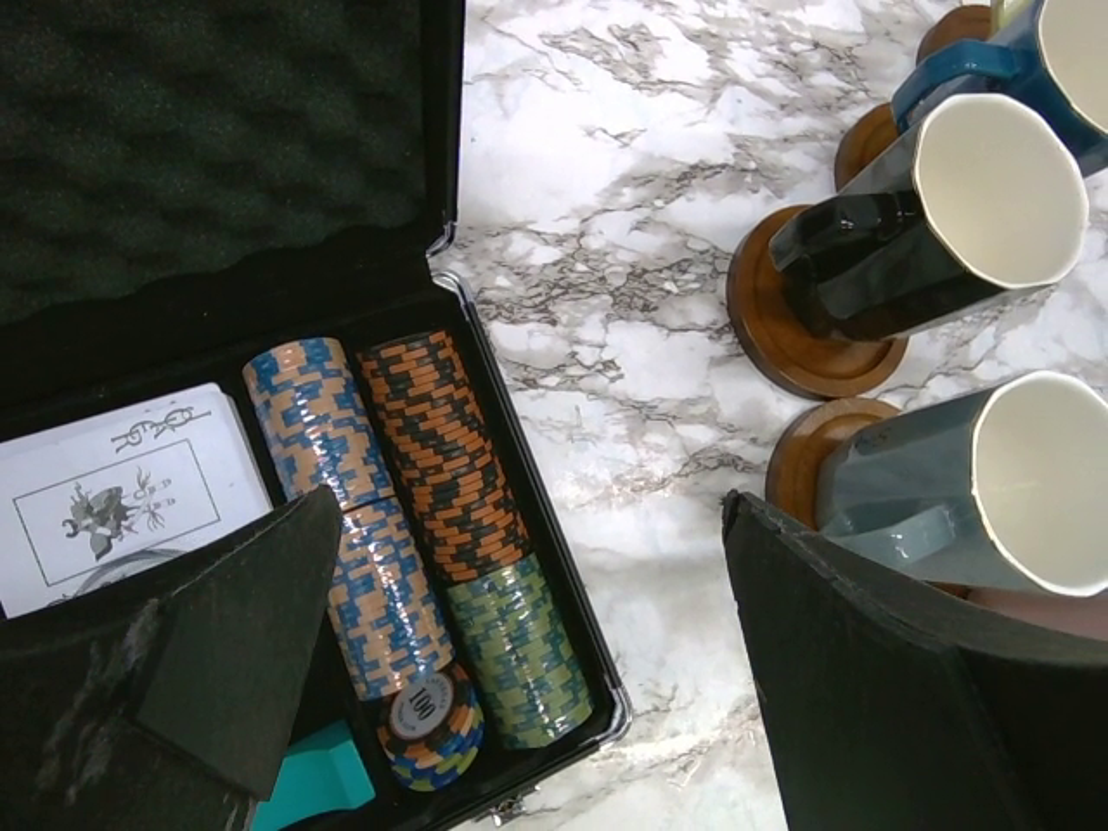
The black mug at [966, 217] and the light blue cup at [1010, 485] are 11.0 cm apart.
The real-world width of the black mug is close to 7.3 cm.
